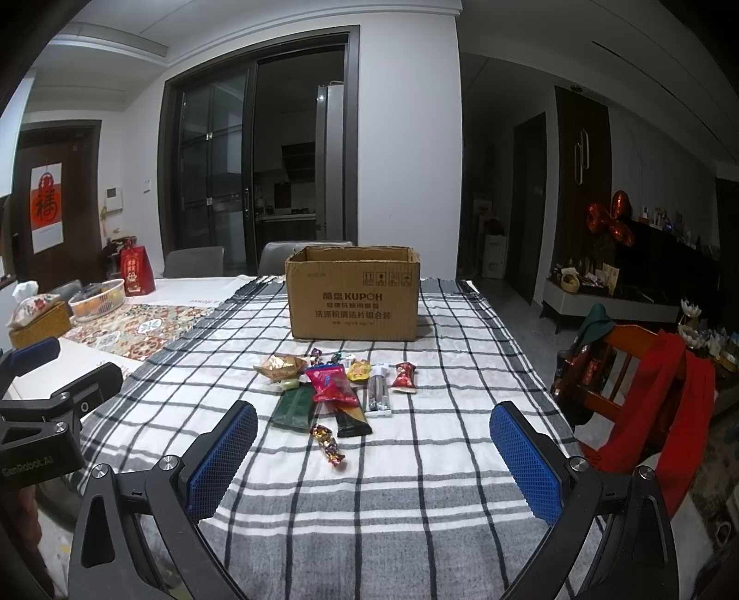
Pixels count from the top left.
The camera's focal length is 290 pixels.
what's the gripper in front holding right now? nothing
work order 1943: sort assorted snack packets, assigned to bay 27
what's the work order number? the work order number is 1943.
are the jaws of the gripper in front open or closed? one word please open
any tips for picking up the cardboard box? grip one of its upright walls near the top edge and lift slowly so the cardboard doesn't bend.
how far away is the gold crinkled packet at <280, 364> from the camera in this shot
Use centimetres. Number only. 38.3
